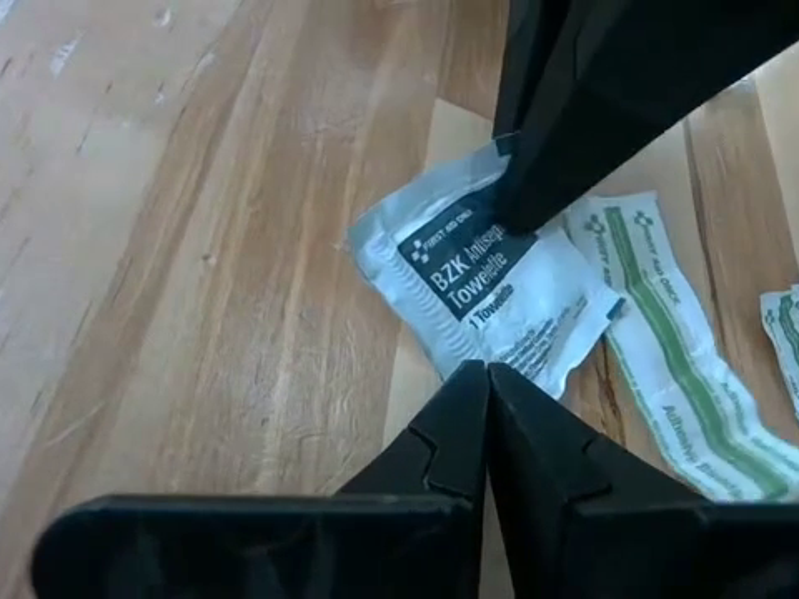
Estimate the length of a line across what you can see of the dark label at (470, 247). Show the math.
Real size ≈ 2.0 cm
Edge pixels: (441, 213), (500, 281)
Apparent size = √((500 - 441)² + (281 - 213)²) = 90 px
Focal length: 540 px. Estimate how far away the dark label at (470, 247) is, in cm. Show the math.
Distance from the camera = focal length · real size / apparent size = 540 · 2.0 / 90 = 12.0 cm
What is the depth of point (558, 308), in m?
0.123
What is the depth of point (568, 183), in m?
0.104
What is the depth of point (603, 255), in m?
0.138
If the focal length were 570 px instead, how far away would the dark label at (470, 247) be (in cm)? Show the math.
Distance from the camera = focal length · real size / apparent size = 570 · 2.0 / 90 = 12.7 cm
